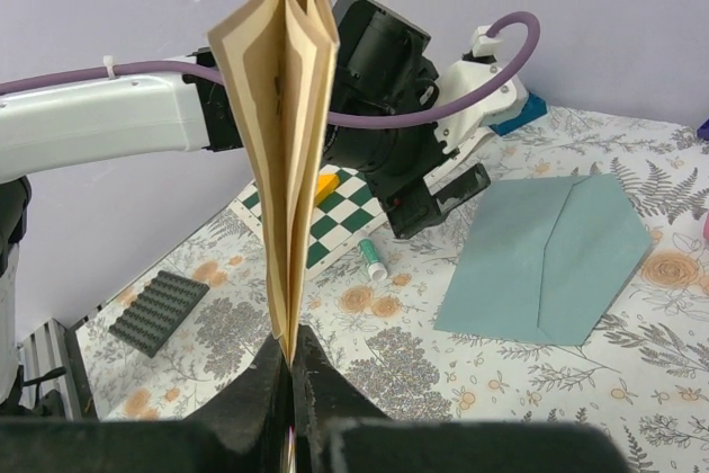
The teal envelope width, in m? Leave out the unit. 0.159
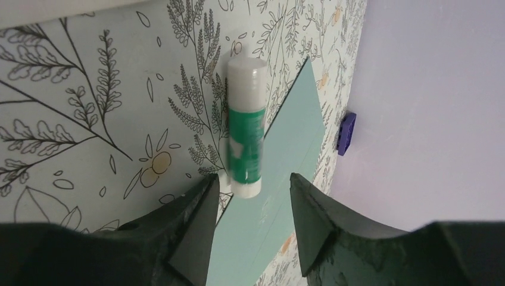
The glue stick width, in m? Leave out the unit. 0.019
